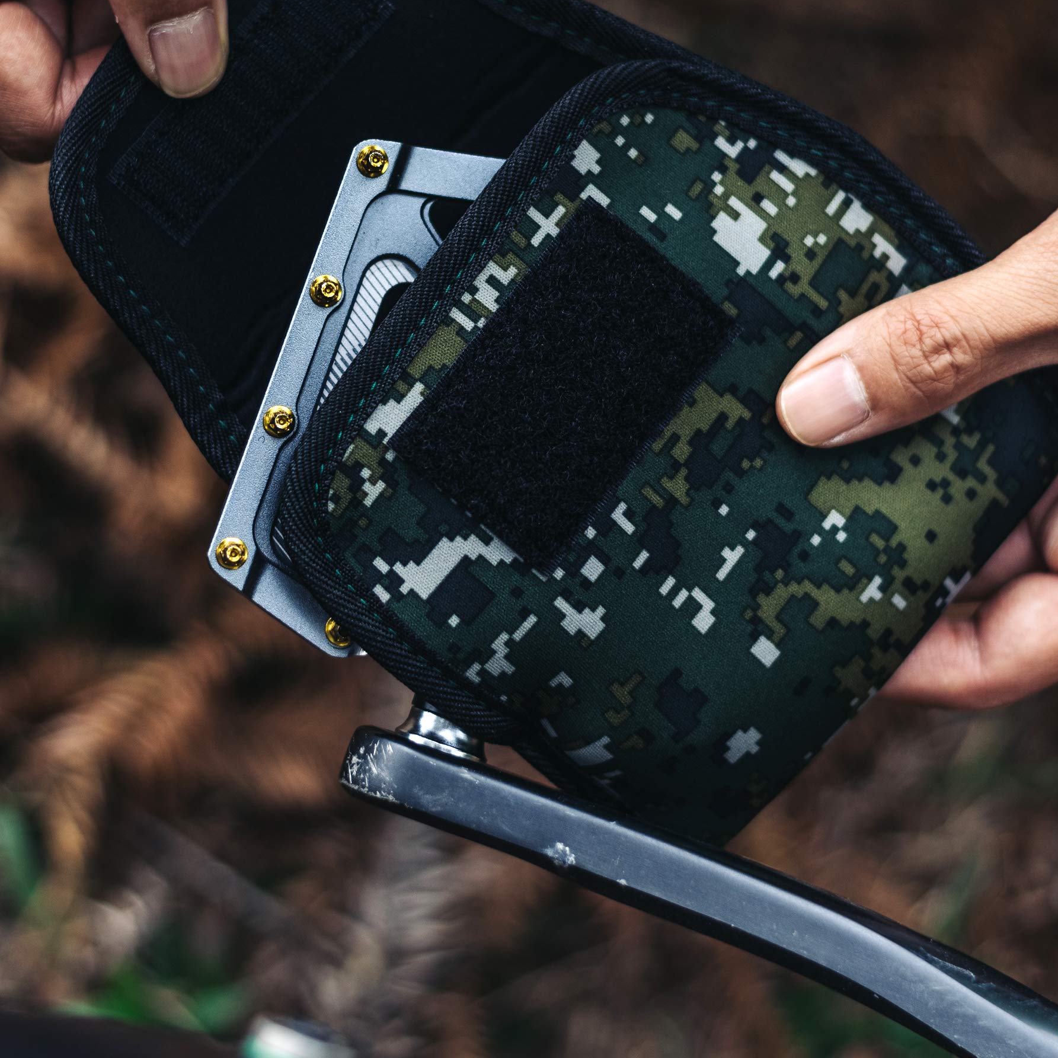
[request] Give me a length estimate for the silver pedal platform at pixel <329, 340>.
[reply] 97 mm
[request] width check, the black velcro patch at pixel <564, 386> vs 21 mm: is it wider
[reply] yes
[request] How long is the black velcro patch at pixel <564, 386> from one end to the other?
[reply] 63 mm
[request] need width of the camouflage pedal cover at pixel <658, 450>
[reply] 141 mm
